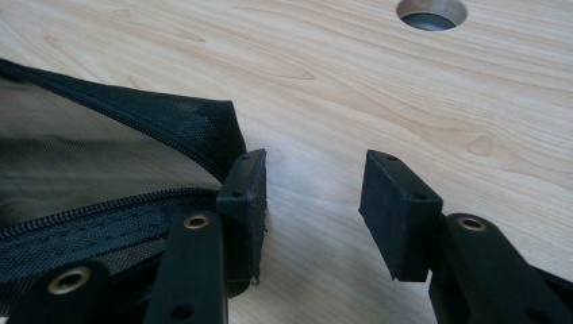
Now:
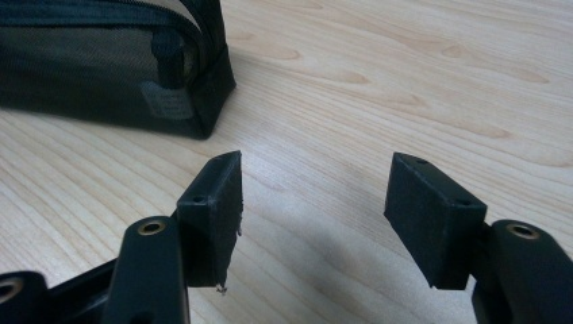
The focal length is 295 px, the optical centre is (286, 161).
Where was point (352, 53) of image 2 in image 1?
[348, 152]
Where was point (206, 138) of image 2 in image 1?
hidden
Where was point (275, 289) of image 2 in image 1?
out of view
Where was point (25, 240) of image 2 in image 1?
out of view
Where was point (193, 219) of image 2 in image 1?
on the gripper
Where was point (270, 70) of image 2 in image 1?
hidden
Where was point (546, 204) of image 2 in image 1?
out of view
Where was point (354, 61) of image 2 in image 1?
[351, 165]
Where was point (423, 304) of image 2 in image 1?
out of view
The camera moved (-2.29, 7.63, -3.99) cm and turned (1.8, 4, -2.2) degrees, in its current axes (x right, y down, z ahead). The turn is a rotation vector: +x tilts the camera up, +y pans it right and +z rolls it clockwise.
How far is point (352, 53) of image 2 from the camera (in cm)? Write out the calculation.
In image 1: (348, 152)
Lens distortion: small
With the camera's turn undone = (348, 152) rotated by (-1.8, -4, 2.2) degrees = (327, 163)
Disparity in y = 163 - 53 = 110 px
Pixels from centre = 163 - 161 = 2 px
Depth = (focal length × move down - pixels from centre × move ahead) / disparity = (295 × 7.63 - 2 × (-3.99)) / 110 = (2250.85 - (-7.98)) / 110 = 2258.83 / 110 = 20.5 cm
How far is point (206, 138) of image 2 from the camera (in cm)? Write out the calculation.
In image 1: hidden, so can't triangulate
Depth by eye ≈ 16.4 cm
